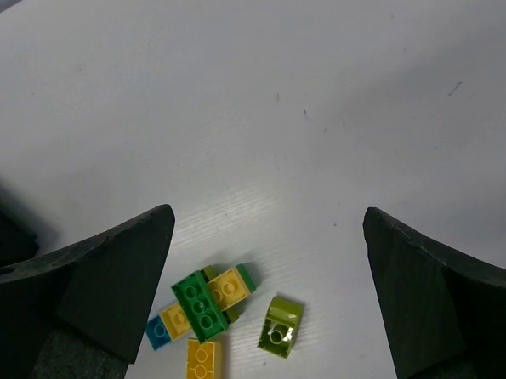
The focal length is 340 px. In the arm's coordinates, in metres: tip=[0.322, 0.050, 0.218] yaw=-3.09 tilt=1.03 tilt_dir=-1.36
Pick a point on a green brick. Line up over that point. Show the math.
Green brick: pixel (197, 308)
Where the gripper would land: (329, 217)
Error right in the image ≈ -0.128 m
Error up in the image ≈ -0.092 m
Image right, in the arm's axes = (cos(yaw), sin(yaw)) = (cos(-3.09), sin(-3.09)) = (-0.999, -0.052)
Image up, in the arm's axes = (-sin(yaw), cos(yaw)) = (0.052, -0.999)
Move = error right · image right + error up · image up = -0.128 · (-0.999, -0.052) + (-0.092) · (0.052, -0.999) = (0.123, 0.099) m
Target = tip + move = (0.322, 0.050) + (0.123, 0.099) = (0.445, 0.149) m
Length of the move = √(0.123² + 0.099²) = 0.158 m
Already lined up (within 0.02 m)? 0.158 ≥ 0.02, so no
